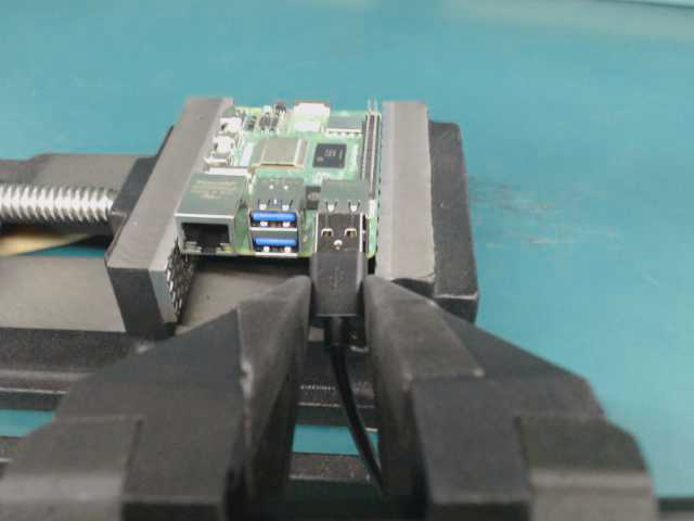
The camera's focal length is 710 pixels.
[request] How far off is the spot at 323,258 from whoever took this picture?
[reply] 16.9 centimetres
[request] The fixed PCB at 294,163 closer than 60 centimetres to the lens? (Y/N)
[reply] Y
[request] Figure out whether the spot at 301,453 or the USB at 338,277 is nearer the camera.
[reply] the USB at 338,277
[request] From the USB at 338,277, how far is the fixed PCB at 294,163?
[reply] 8.0 centimetres
[request] Tell me how far into the scene the spot at 527,377 sits, measured from the camera.
[reply] 9.0 centimetres
[request] Would you say the spot at 552,200 sits under 66 centimetres away from the camera? (Y/N)
[reply] Y
[request] Is the spot at 106,62 nearer the camera than the spot at 82,351 is? (Y/N)
[reply] N
